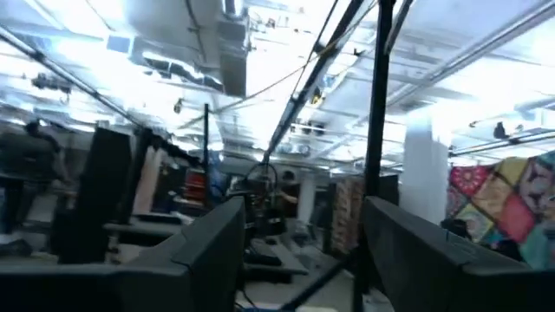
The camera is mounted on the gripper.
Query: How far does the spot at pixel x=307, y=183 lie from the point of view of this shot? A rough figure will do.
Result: About 13 feet.
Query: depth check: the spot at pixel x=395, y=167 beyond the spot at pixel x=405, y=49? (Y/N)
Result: Y.
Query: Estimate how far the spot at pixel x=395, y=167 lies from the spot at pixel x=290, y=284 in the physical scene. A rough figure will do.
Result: About 11 feet.
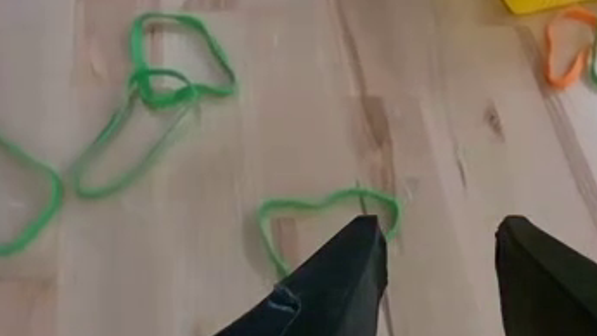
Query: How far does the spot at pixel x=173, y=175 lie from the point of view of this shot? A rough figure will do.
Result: About 1 foot.
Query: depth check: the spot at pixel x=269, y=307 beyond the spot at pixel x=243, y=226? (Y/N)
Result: N.
